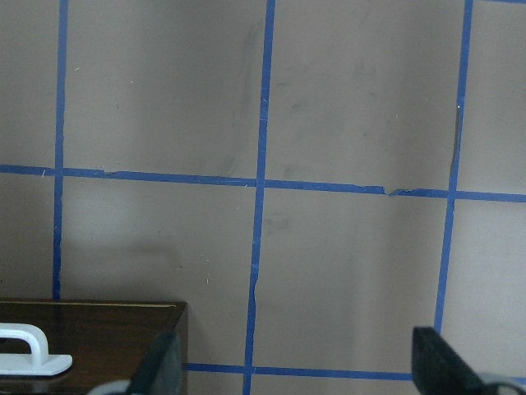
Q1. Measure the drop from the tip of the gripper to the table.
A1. I'd estimate 12.2 inches.

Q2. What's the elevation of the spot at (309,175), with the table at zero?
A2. It's 0.0 inches up.

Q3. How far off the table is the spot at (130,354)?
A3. It's 5.0 inches up.

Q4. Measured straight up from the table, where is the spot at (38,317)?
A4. Its height is 2.3 inches.

